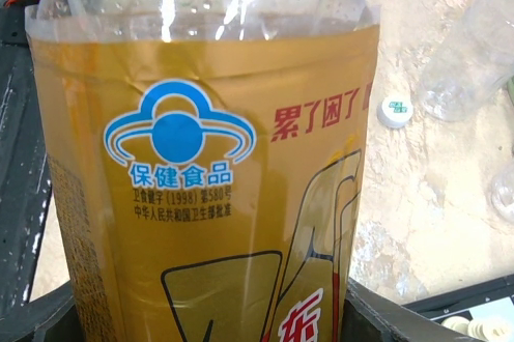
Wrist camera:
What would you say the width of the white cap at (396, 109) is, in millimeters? About 32 millimeters.
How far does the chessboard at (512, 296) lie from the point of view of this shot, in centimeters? The chessboard at (512, 296) sits about 31.3 centimeters away.
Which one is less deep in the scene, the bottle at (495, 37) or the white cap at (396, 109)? Looks like the bottle.
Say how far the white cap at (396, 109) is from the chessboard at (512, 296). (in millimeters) Best guess: 187 millimeters.
